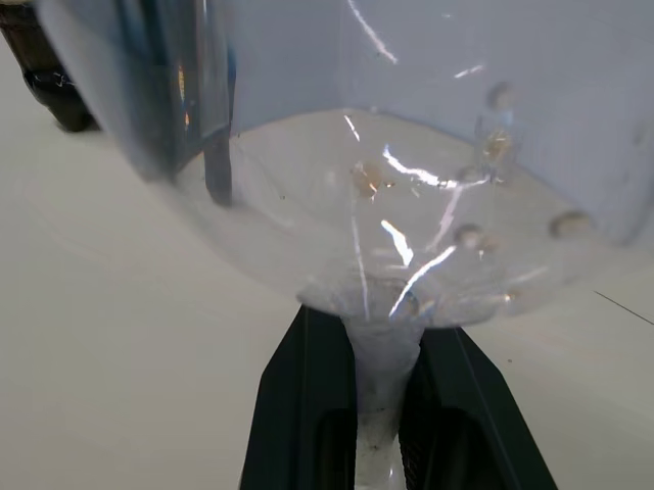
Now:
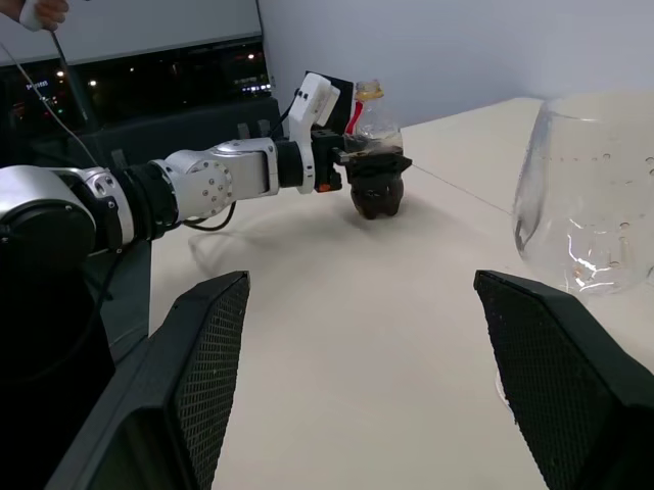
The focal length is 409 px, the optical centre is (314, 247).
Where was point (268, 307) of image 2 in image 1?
out of view
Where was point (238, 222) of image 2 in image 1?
out of view
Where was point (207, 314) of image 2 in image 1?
on the gripper
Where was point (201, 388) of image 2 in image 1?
on the gripper
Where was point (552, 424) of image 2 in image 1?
on the gripper
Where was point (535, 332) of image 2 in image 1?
on the gripper
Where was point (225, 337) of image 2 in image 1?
on the gripper
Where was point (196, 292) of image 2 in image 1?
on the gripper
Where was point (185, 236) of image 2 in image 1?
out of view
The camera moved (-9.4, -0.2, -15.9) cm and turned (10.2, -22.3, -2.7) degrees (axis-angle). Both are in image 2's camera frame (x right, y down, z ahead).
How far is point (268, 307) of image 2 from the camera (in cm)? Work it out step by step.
Match in image 1: out of view, so can't triangulate
Depth ~ 37.5 cm
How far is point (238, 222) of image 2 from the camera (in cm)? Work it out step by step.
Match in image 1: out of view, so can't triangulate
Depth ~ 53.3 cm
